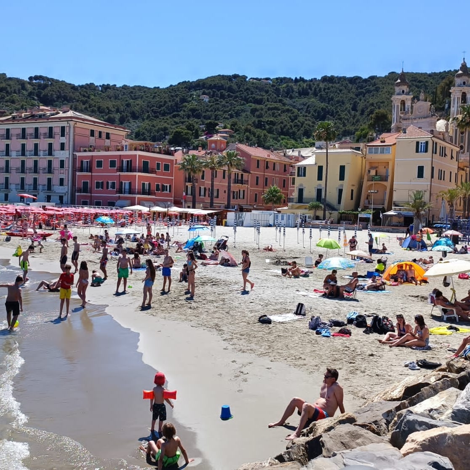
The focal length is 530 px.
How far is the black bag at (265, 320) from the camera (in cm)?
1336.7
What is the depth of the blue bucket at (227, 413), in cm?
787.1
